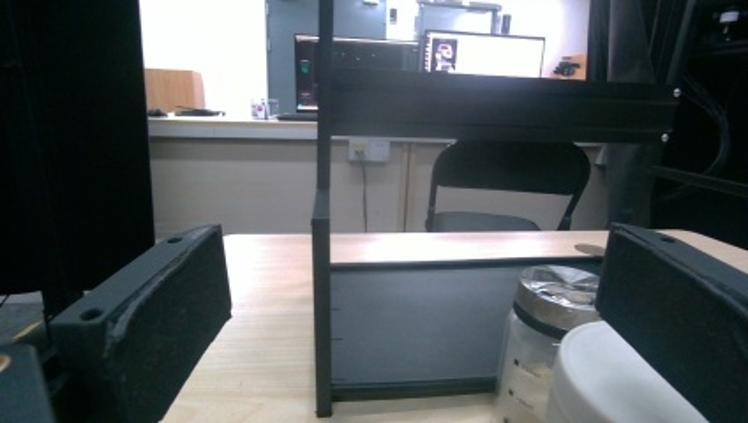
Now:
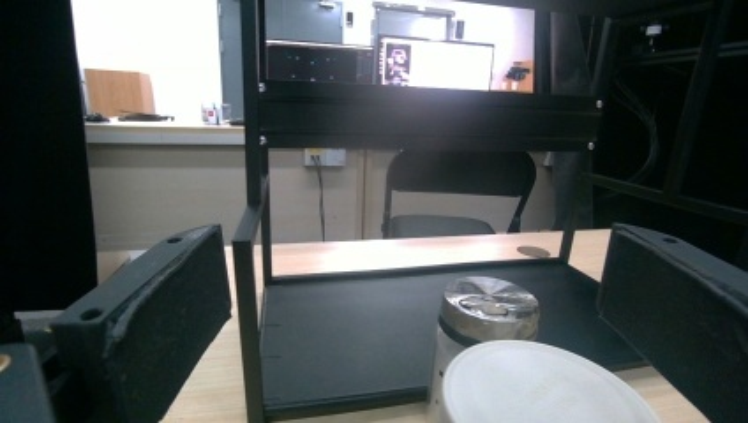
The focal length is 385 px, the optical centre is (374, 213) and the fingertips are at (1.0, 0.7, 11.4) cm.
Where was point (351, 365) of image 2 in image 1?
[413, 352]
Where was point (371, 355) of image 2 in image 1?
[432, 343]
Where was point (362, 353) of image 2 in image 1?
[423, 341]
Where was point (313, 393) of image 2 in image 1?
[377, 376]
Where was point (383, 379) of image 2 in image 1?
[446, 367]
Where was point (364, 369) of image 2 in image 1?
[426, 356]
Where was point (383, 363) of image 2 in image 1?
[445, 352]
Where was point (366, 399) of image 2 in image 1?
[431, 385]
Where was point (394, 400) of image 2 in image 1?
[459, 389]
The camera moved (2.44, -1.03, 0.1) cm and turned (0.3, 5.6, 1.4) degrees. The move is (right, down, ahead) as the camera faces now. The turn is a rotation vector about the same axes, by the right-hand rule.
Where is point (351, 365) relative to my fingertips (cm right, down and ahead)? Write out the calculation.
In image 1: (413, 352)
Lens distortion: small
Corrected for the turn = (413, 352) rotated by (-0.3, -5.6, -1.4) degrees = (379, 353)
Disparity in x = 379 − 351 = 28 px
Pixels from centre = 379 − 374 = 5 px
Depth = (focal length × move right − pixels from centre × move ahead) / disparity = (385 × 2.44 − 5 × 0.1) / 28 = (939.4 − 0.5) / 28 = 938.9 / 28 = 33.5 cm
Right of the camera ≈ -1.9 cm
Down from the camera ≈ 13.4 cm
From the fingertips = (right, down, depth) − fingertips = (-1.9, 13.4, 33.5) − (1.0, 0.7, 11.4) = (-2.9, 12.7, 22.1) cm
Between the fingers? no
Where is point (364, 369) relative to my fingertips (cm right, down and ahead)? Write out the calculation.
In image 1: (426, 356)
Lens distortion: small
Corrected for the turn = (426, 356) rotated by (-0.3, -5.6, -1.4) degrees = (392, 356)
Disparity in x = 392 − 364 = 28 px
Pixels from centre = 392 − 374 = 18 px
Depth = (focal length × move right − pixels from centre × move ahead) / disparity = (385 × 2.44 − 18 × 0.1) / 28 = (939.4 − 1.8) / 28 = 937.6 / 28 = 33.5 cm
Right of the camera = (x − centre x) × depth / focal length = (364 − 374) × 33.5 / 385 = -0.9 cm
Down from the camera = (y − centre y) × depth / focal length = (369 − 213) × 33.5 / 385 = 13.6 cm
From the fingertips = (right, down, depth) − fingertips = (-0.9, 13.6, 33.5) − (1.0, 0.7, 11.4) = (-1.9, 12.9, 22.1) cm
Between the fingers? no
